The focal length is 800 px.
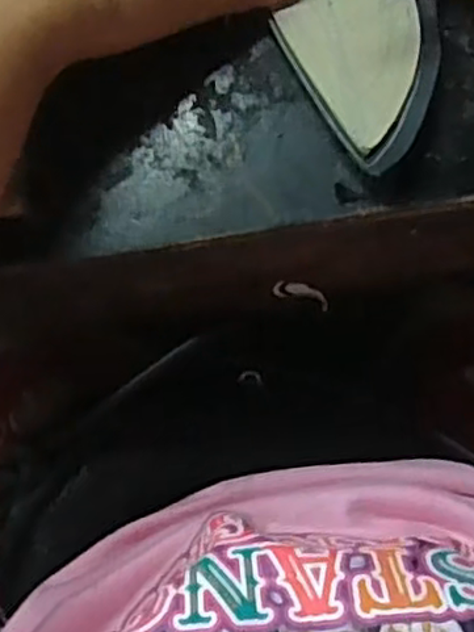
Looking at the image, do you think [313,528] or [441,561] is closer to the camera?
[441,561]

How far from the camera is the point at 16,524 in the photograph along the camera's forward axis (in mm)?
370

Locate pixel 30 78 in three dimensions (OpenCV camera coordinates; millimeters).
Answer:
(-71, -82, 273)

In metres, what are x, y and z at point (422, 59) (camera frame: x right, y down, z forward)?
(0.075, -0.104, 0.315)

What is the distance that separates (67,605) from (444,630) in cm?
14.9

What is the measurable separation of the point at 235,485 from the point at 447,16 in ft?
0.741

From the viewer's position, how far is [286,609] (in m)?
0.260

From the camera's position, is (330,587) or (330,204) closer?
(330,587)

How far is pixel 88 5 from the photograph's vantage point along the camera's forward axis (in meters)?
0.279

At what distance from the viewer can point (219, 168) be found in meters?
0.312

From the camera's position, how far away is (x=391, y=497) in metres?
0.342

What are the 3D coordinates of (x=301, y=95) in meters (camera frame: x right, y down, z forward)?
(0.026, -0.090, 0.318)

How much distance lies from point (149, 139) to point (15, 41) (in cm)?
7.0

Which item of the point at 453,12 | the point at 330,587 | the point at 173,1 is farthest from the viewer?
the point at 453,12

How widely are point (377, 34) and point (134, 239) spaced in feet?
0.427

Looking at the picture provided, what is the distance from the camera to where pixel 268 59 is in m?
0.325

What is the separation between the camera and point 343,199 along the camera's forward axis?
1.000 ft

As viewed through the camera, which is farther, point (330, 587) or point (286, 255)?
point (286, 255)

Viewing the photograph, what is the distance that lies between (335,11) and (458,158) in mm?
82

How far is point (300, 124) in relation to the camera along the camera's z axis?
1.032 ft

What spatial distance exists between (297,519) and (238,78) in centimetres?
18.2

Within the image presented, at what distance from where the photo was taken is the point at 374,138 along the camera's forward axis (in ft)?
0.985

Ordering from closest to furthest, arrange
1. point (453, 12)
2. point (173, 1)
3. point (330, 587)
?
point (330, 587)
point (173, 1)
point (453, 12)
